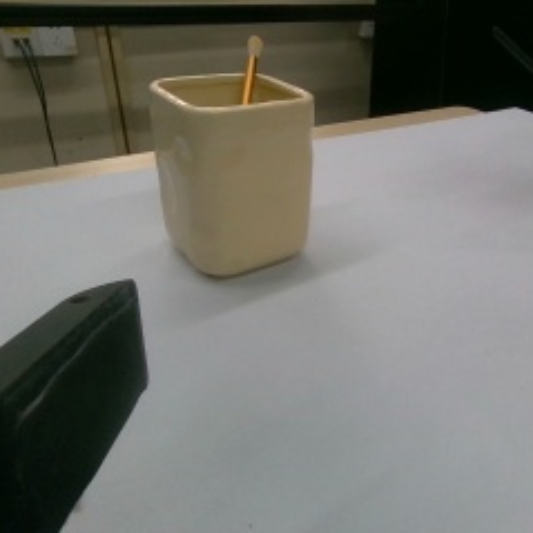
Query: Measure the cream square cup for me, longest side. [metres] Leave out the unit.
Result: 0.137
